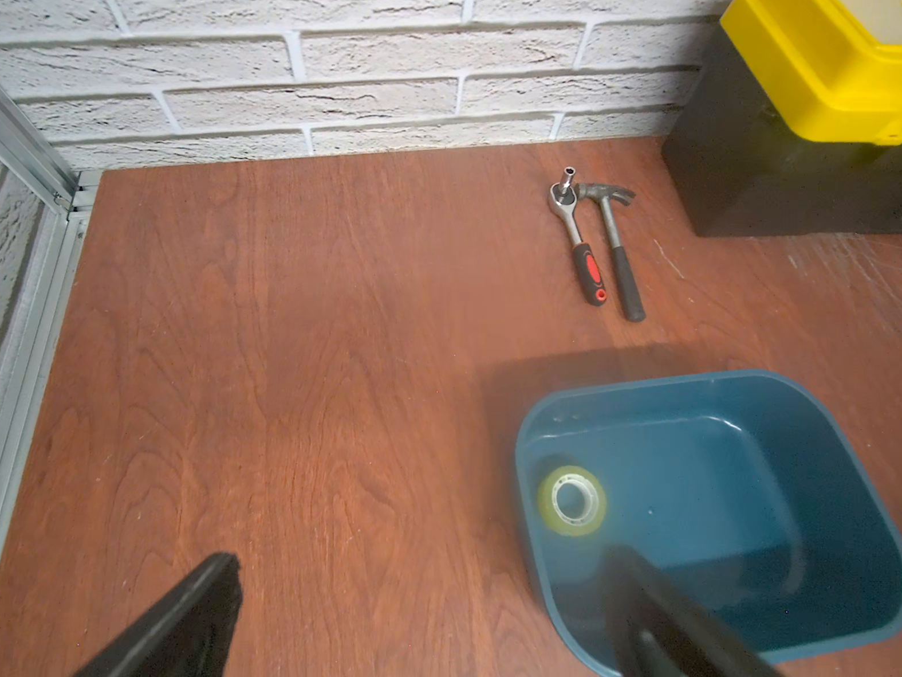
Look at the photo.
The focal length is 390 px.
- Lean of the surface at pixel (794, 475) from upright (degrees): 1°
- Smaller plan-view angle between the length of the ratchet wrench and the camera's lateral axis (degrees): 85°
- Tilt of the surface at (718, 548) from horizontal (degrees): 1°
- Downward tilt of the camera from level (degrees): 63°
